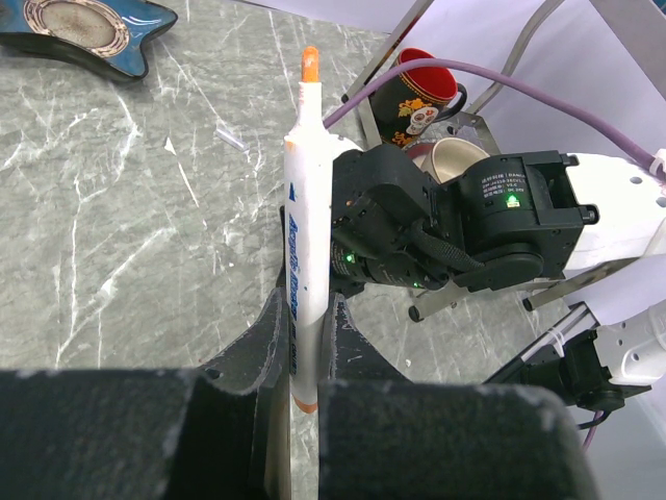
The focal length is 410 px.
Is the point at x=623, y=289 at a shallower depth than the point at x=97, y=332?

no

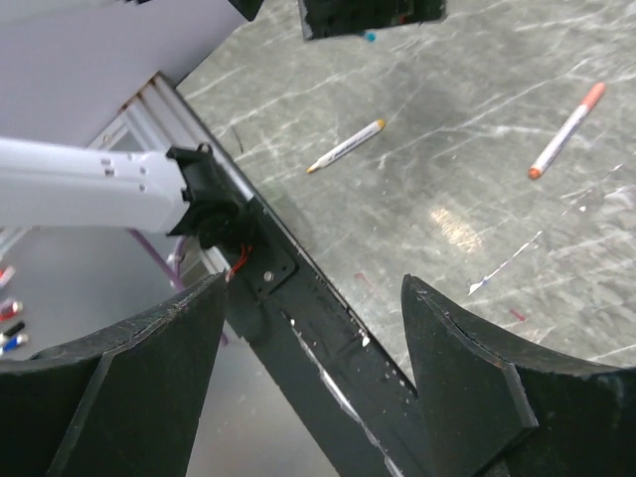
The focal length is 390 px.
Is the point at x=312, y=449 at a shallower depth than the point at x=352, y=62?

yes

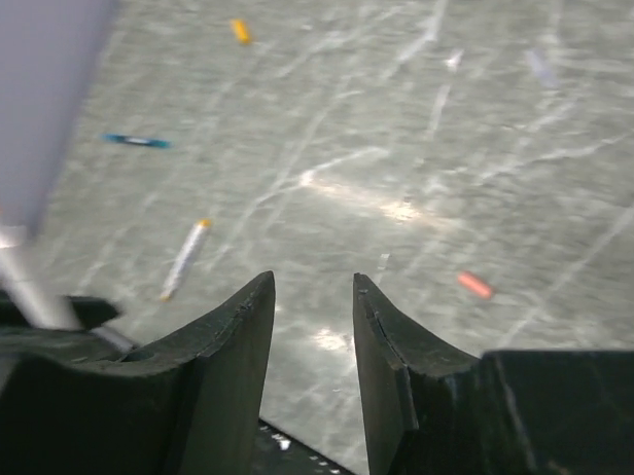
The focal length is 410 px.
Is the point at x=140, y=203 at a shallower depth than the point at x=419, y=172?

no

